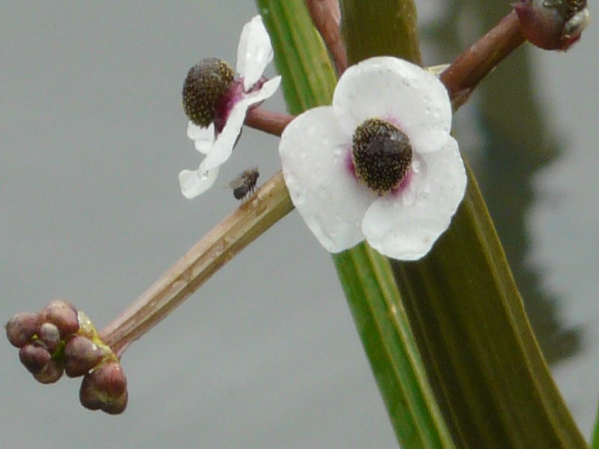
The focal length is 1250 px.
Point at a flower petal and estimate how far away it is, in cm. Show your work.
Position in the image: (323, 178)
Edge pixels: (304, 112), (346, 248)
Span in pixels = √((346 - 304)² + (248 - 112)²) = 142 px
Physical span ≈ 1.6 cm
Distance from the camera = focal length · physical span / span in pixels = 1250 · 1.6 / 142 = 14.1 cm
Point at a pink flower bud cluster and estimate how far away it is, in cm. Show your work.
Position in the image: (70, 353)
Edge pixels: (17, 314), (126, 401)
Span in pixels = √((126 - 17)² + (401 - 314)²) = 139 px
Physical span ≈ 1.6 cm
Distance from the camera = focal length · physical span / span in pixels = 1250 · 1.6 / 139 = 14.4 cm
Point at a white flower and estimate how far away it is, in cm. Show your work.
Position in the image: (391, 133)
Edge pixels: (362, 239), (392, 58)
Span in pixels = √((392 - 362)² + (239 - 58)²) = 183 px
Physical span ≈ 2.0 cm
Distance from the camera = focal length · physical span / span in pixels = 1250 · 2.0 / 183 = 13.7 cm
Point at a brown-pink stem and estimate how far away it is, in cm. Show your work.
Position in the image: (199, 264)
Edge pixels: (108, 345), (286, 188)
Span in pixels = √((286 - 108)² + (345 - 188)²) = 237 px
Physical span ≈ 2.9 cm
Distance from the camera = focal length · physical span / span in pixels = 1250 · 2.9 / 237 = 15.3 cm
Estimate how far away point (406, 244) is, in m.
0.137
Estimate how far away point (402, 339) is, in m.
0.180
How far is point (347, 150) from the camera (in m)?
0.141
